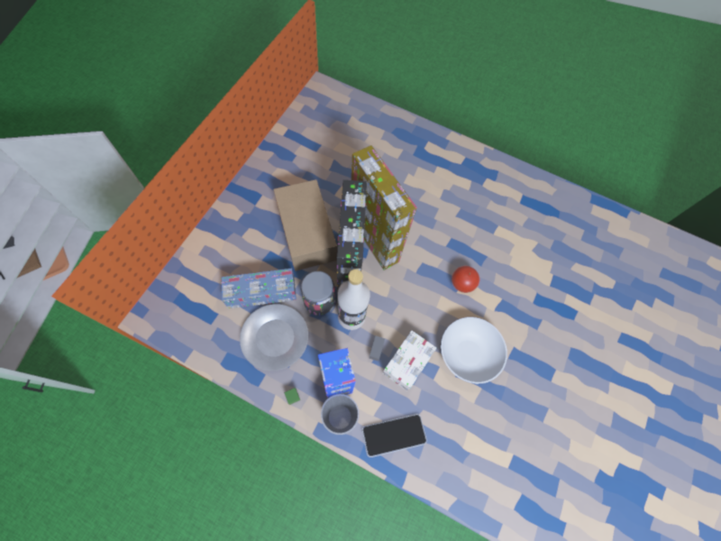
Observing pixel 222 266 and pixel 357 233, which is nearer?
pixel 357 233

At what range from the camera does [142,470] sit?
1.79 m

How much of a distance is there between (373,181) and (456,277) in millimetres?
379

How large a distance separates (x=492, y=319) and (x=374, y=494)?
3.444 ft

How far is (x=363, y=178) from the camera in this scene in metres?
1.03

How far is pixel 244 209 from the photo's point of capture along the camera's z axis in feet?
4.26

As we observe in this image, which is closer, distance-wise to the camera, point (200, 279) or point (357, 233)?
point (357, 233)

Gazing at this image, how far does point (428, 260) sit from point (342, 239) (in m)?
0.40

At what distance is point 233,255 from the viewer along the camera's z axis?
4.060 feet

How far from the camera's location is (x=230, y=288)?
1.13m

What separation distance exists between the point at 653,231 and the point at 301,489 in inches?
64.06

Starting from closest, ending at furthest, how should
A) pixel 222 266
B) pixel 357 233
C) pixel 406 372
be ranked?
pixel 357 233, pixel 406 372, pixel 222 266

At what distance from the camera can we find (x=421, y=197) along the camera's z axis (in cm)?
134.5

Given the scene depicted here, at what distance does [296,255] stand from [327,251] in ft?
0.29

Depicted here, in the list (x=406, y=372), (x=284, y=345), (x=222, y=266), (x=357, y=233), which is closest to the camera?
(x=357, y=233)

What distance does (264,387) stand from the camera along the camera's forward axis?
3.612 ft

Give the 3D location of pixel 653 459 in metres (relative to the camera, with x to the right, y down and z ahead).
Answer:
(0.741, 0.477, 1.080)

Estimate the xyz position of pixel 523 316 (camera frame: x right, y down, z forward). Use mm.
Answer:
(460, 131, 1209)

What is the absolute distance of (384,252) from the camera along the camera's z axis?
45.59 inches

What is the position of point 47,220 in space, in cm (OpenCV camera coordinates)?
(-139.2, -22.2, 189.9)

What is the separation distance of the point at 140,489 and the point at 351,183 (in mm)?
1610

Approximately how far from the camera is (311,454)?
1846 millimetres

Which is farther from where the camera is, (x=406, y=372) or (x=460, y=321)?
(x=460, y=321)
